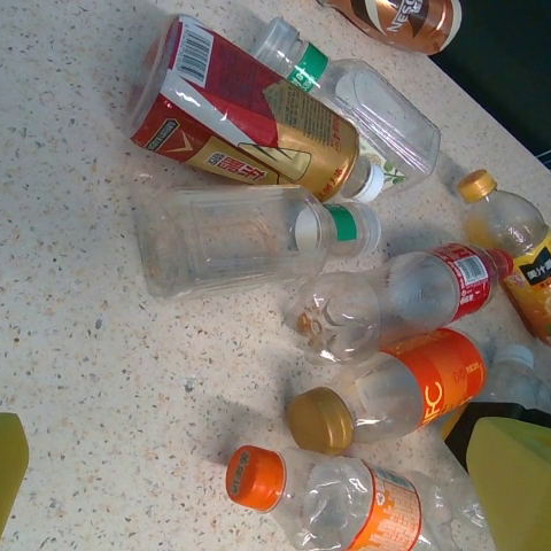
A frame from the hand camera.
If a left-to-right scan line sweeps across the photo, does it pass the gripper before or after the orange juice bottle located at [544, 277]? before
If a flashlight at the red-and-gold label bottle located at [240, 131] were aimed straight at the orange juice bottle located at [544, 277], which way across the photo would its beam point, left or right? right
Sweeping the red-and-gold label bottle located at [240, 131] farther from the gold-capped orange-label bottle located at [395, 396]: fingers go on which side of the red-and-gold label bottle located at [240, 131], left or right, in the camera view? right
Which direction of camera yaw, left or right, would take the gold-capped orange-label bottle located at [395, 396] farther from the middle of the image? left
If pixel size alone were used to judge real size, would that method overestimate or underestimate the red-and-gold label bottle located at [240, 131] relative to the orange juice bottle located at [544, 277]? overestimate
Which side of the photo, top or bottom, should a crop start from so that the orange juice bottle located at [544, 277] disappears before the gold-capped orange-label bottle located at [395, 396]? top
